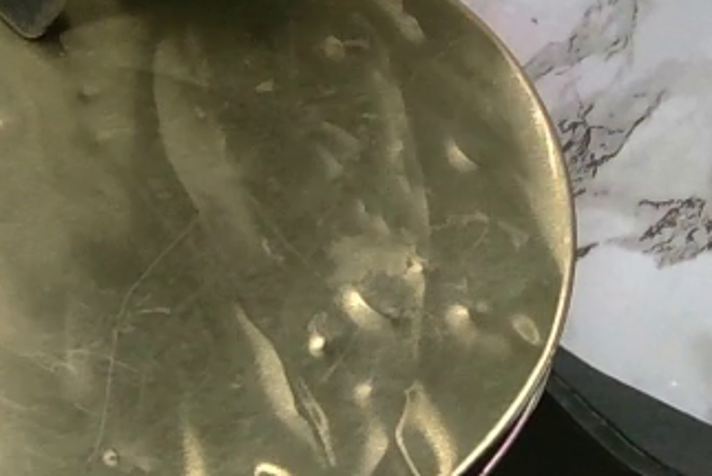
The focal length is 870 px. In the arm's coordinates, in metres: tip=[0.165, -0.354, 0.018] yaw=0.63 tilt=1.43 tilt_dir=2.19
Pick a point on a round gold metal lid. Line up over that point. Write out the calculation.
Round gold metal lid: pixel (206, 264)
Where the gripper would land: (222, 320)
Error right in the image ≈ -0.001 m
Error up in the image ≈ -0.019 m, after correcting for the viewing angle (in raw pixels, the point is above the landing spot)
Image right, in the arm's axes = (cos(yaw), sin(yaw)) = (cos(0.63), sin(0.63)) = (0.808, 0.589)
Image up, in the arm's axes = (-sin(yaw), cos(yaw)) = (-0.589, 0.808)
Move = error right × image right + error up × image up = -0.001 × (0.808, 0.589) + (-0.019) × (-0.589, 0.808) = (0.010, -0.016) m
Target = tip + move = (0.165, -0.354) + (0.010, -0.016) = (0.175, -0.370) m
Length of the move = √(0.010² + (-0.016)²) = 0.019 m
Lined up before moving (within 0.02 m)? 0.019 < 0.02, so yes
